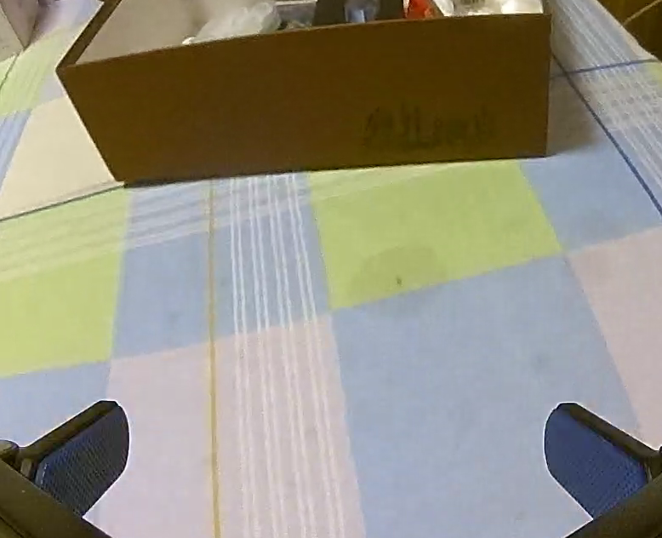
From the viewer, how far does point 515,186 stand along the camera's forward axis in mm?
416

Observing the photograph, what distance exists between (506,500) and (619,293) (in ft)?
0.464

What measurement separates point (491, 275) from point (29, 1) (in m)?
0.741

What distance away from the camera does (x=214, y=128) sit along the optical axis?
44.0 centimetres

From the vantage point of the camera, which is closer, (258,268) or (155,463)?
(155,463)

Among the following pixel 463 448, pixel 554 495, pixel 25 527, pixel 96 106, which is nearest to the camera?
pixel 25 527

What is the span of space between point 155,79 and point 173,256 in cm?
12.4

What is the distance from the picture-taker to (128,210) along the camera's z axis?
48.4cm

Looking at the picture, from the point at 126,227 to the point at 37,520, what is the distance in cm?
42.4

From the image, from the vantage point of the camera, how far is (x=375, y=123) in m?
0.421

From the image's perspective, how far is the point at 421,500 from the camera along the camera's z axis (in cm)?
29.7

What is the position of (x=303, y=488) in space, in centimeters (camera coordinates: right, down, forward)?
(-1.4, 11.2, 31.3)

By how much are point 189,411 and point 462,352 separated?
0.159m

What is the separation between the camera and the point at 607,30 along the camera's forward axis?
509 mm

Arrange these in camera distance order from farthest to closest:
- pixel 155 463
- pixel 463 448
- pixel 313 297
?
pixel 313 297, pixel 155 463, pixel 463 448

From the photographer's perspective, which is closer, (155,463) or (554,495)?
(554,495)

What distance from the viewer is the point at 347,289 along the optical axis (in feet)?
1.280

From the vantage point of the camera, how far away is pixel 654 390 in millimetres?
302

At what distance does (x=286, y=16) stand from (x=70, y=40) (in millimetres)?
313

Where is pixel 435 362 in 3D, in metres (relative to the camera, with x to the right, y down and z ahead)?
(0.057, 0.051, 0.344)

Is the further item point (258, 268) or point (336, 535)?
point (258, 268)

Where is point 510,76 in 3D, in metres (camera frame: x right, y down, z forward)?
(0.112, -0.121, 0.376)

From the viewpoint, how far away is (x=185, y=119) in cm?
43.7
